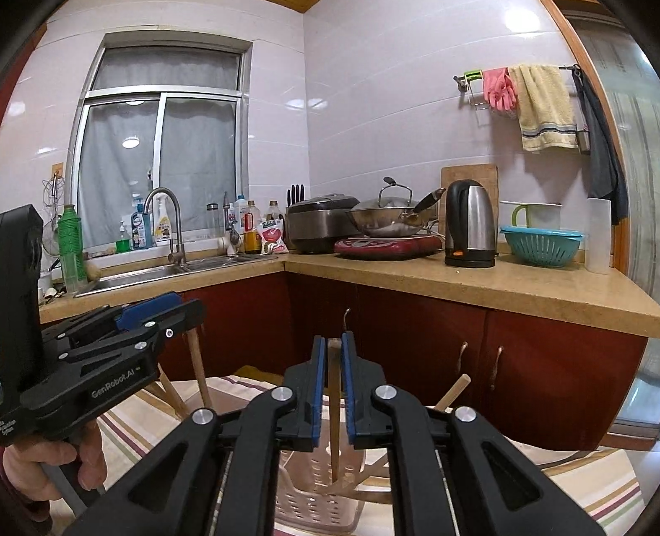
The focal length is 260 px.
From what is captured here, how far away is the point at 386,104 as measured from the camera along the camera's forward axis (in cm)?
112.9

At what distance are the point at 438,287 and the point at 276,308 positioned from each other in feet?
2.07

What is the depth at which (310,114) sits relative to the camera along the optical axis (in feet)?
5.21

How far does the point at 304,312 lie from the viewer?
918 millimetres

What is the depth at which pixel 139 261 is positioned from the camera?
103.4 cm

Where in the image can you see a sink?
(163, 269)

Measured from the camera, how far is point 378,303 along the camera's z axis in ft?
2.08

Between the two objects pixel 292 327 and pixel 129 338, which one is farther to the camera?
pixel 292 327

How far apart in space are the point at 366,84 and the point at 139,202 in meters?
1.38

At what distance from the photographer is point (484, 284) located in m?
0.44

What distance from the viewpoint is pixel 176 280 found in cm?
69.2

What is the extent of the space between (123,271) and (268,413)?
133.5 centimetres

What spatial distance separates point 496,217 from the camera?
799 millimetres

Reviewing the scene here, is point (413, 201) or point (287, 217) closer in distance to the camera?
point (413, 201)

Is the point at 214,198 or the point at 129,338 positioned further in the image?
the point at 214,198

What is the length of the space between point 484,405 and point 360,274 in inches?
17.66

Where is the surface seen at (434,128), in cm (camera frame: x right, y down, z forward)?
(46.7, -63.2, 97.2)

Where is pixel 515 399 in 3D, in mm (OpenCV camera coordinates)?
(385, 267, 377)
